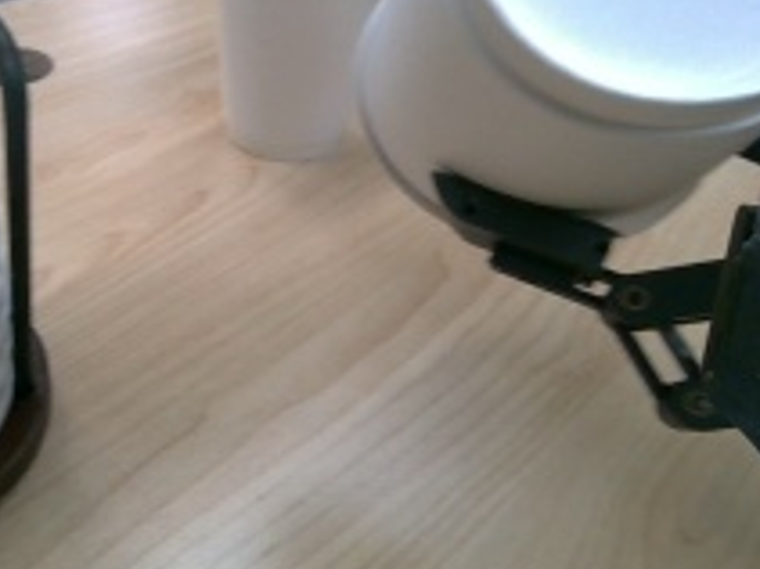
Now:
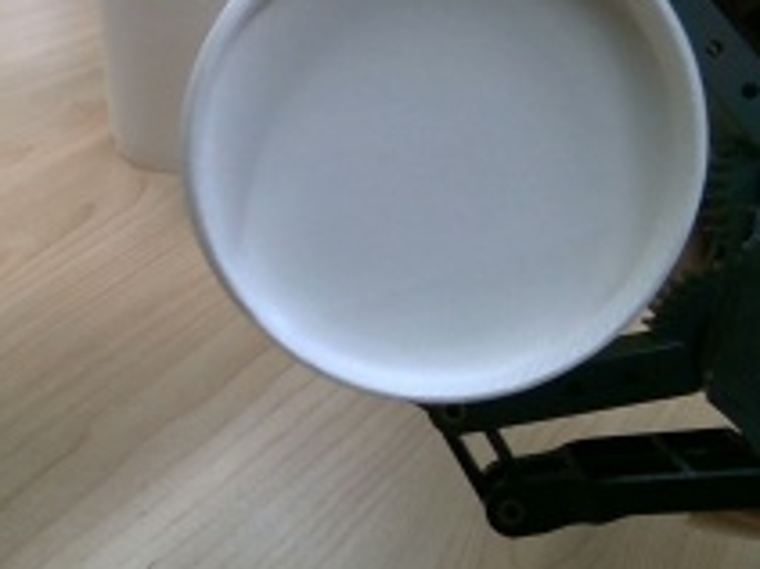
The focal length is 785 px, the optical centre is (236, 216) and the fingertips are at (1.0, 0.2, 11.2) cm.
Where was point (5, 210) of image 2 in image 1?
[121, 193]
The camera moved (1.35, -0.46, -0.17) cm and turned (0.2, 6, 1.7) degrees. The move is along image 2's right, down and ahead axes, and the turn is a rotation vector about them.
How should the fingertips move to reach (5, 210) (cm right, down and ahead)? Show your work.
Same point in image 1: (121, 193)
Lens distortion: small
With the camera's turn undone = (121, 193) rotated by (-0.2, -6, -1.7) degrees = (35, 200)
Shift in x = 35 − 5 = 30 px
Pixels from centre = 35 − 236 = -201 px
Depth = (focal length × move right − pixels from centre × move ahead) ÷ shift = (785 × 1.35 − (-201) × (-0.17)) ÷ 30 = (1059.75 − 34.17) ÷ 30 = 1025.58 ÷ 30 = 34.2 cm
Right of the camera = (x − centre x) × depth ÷ focal length = (5 − 236) × 34.2 ÷ 785 = -10.1 cm
Down from the camera = (y − centre y) × depth ÷ focal length = (210 − 216) × 34.2 ÷ 785 = -0.3 cm
From the fingertips = (right, down, depth) − fingertips = (-10.1, -0.3, 34.2) − (1.0, 0.2, 11.2) = (-11.1, -0.5, 23.0) cm
If I closed now, would that point be between the fingertips? no
